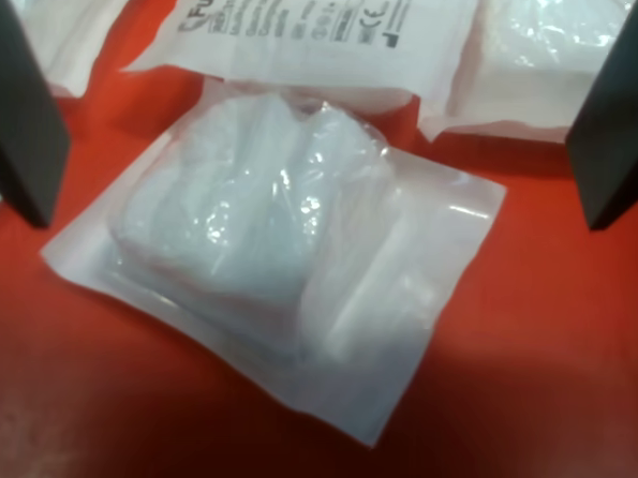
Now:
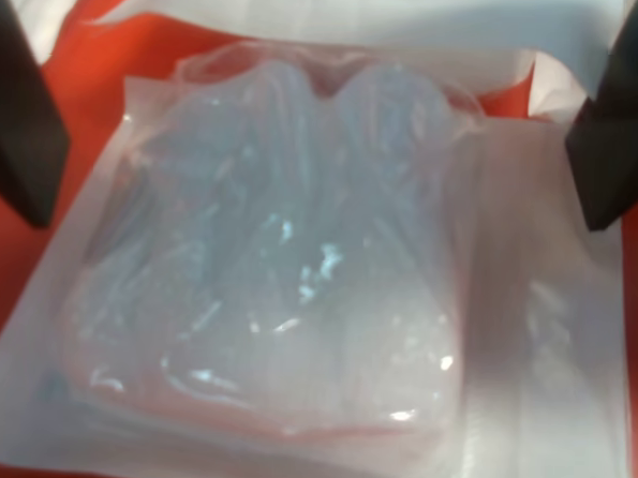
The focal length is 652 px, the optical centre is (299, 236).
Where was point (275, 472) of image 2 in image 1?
[265, 334]
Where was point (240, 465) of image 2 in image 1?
[245, 331]
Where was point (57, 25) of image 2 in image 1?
[88, 67]
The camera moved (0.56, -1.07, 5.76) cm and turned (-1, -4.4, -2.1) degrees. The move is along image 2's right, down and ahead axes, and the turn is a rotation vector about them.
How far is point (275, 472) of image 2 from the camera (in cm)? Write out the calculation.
Same point in image 1: (265, 334)
Lens distortion: small
With the camera's turn undone = (265, 334) rotated by (1, 4.4, 2.1) degrees = (312, 322)
Parallax in y = 322 - 472 = -150 px
Pixels from centre = 322 - 236 = 86 px
Depth = (focal length * move down - pixels from centre * move ahead) / parallax = (652 * (-1.07) - 86 * 5.76) / (-150) = (-697.64 - 495.36) / (-150) = -1193 / (-150) = 8.0 cm
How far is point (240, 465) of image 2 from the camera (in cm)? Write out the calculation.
Same point in image 1: (245, 331)
Lens distortion: small
With the camera's turn undone = (245, 331) rotated by (1, 4.4, 2.1) degrees = (292, 318)
Parallax in y = 318 - 465 = -147 px
Pixels from centre = 318 - 236 = 82 px
Depth = (focal length * move down - pixels from centre * move ahead) / parallax = (652 * (-1.07) - 82 * 5.76) / (-147) = (-697.64 - 472.32) / (-147) = -1169.96 / (-147) = 8.0 cm
